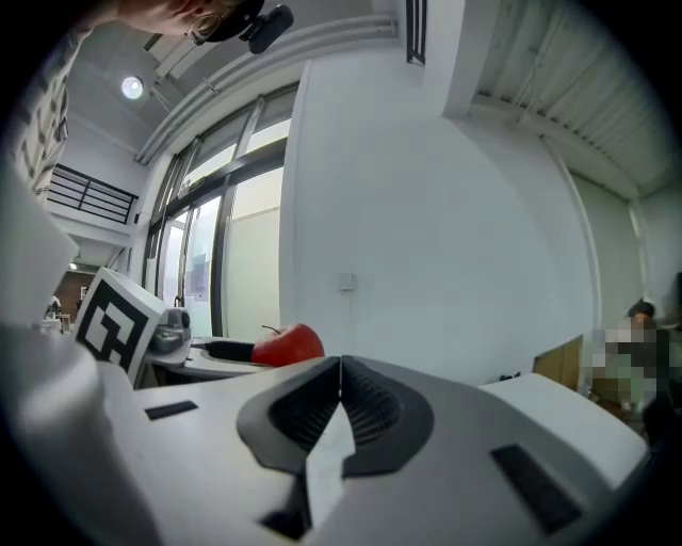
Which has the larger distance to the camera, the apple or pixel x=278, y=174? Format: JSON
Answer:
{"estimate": "pixel x=278, y=174"}
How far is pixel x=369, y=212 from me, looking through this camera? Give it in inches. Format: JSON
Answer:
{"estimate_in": 30.7}
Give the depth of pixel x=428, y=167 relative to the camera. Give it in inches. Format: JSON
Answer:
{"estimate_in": 29.2}
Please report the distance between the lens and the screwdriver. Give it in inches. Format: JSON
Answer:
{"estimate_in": null}
